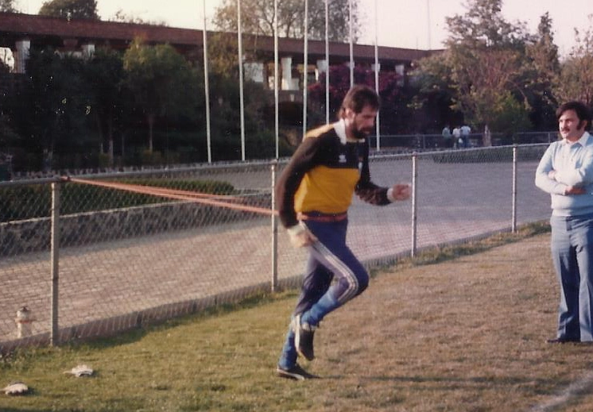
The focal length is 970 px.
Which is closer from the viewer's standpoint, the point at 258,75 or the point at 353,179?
the point at 353,179

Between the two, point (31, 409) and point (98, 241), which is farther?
point (98, 241)

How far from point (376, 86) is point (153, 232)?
102 feet

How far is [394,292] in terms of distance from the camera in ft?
32.9

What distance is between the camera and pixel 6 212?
51.2 feet

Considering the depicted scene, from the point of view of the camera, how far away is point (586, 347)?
7.44 meters

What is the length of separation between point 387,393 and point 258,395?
2.67 feet

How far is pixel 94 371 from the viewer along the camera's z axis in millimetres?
6905

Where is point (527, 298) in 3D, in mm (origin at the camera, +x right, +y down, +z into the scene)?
(2273, 916, 9501)

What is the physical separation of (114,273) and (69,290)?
3.21 feet

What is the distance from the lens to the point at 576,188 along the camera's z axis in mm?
7310

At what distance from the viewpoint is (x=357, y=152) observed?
6265mm

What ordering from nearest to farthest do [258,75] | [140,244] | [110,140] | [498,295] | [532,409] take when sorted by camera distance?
[532,409] < [498,295] < [140,244] < [110,140] < [258,75]

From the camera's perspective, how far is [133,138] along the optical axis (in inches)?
1361

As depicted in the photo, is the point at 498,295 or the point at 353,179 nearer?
the point at 353,179

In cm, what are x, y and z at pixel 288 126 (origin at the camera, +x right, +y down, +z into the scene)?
(-37, -353, 4300)

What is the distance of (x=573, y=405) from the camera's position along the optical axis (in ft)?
19.3

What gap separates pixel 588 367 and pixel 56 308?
415cm

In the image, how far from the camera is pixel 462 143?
41.4m

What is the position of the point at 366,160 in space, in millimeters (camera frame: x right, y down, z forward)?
(474, -305, 6510)

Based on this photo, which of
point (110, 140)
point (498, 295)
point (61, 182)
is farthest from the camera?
point (110, 140)

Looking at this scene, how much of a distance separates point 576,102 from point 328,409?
3270mm

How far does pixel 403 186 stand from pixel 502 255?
687 centimetres
